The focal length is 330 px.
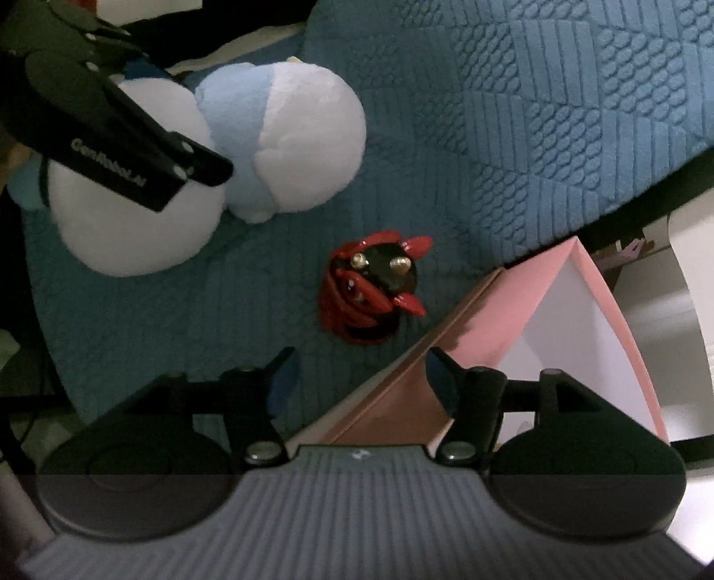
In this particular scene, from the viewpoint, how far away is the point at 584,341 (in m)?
0.253

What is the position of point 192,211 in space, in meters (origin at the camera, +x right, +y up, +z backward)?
(-0.098, 0.040, -0.168)

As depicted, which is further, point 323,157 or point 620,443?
point 323,157

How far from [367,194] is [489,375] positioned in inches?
9.62

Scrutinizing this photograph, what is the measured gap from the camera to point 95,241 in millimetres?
135

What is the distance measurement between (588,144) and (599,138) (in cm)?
1.0

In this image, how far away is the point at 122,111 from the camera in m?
0.092

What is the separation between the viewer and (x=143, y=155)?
92 millimetres

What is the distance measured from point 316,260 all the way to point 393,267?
0.308 ft

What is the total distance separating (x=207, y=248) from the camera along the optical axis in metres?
0.248

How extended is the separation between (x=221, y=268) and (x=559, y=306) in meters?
0.294

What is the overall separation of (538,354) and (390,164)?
10.11 inches

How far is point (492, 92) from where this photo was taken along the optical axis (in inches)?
8.74

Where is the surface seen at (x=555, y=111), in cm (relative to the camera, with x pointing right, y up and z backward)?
(14.4, 12.6, -18.8)

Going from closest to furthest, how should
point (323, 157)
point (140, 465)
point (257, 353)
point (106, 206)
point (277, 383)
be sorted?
point (140, 465), point (277, 383), point (106, 206), point (323, 157), point (257, 353)

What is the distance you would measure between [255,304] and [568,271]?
25.6 centimetres

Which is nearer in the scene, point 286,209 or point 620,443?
point 620,443

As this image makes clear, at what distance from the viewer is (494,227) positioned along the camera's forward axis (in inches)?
11.15

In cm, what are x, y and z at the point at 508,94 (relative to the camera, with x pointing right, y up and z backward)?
(11.7, 15.0, -21.3)

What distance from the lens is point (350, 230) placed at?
0.292 m

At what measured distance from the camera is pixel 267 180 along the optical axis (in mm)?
188

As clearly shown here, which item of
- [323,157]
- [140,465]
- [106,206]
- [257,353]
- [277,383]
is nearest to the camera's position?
[140,465]

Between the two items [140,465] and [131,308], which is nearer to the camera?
[140,465]
